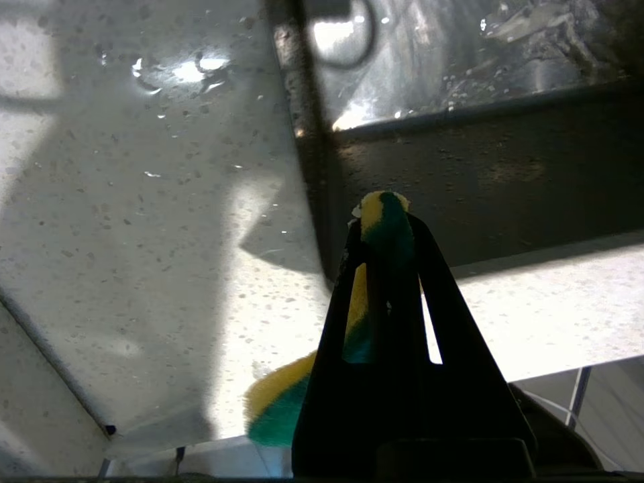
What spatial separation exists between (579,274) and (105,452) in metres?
0.311

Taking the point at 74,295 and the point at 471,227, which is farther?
the point at 471,227

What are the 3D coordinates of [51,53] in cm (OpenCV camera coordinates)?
(-9.9, -6.9, 16.7)

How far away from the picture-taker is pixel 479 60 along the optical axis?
387 millimetres

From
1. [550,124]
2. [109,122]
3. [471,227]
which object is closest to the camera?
[109,122]

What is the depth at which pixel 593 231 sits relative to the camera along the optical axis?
0.255 m

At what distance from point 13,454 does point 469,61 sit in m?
0.424

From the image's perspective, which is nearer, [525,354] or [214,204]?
[214,204]

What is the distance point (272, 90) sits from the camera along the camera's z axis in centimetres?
18.1

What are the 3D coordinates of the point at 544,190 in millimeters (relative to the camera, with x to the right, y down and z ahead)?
(158, -36, 298)

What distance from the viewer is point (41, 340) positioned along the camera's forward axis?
9.11 inches

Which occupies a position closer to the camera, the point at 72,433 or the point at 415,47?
the point at 72,433

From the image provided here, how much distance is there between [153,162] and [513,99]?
0.346 meters

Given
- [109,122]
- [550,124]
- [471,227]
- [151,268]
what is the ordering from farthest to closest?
[550,124] → [471,227] → [151,268] → [109,122]

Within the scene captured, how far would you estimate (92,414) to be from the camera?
0.889 feet

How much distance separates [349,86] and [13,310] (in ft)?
0.975

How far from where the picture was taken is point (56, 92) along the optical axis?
0.173m

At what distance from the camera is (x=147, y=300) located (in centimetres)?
22.7

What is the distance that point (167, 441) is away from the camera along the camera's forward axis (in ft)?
0.958

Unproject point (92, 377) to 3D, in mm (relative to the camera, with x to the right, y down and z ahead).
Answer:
(-128, 76, 251)

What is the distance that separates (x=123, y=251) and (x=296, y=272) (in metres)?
0.083

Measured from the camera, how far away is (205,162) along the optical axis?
0.639 ft
